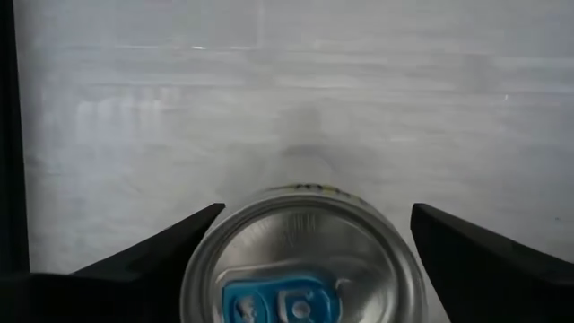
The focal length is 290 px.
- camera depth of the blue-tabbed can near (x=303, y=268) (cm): 7
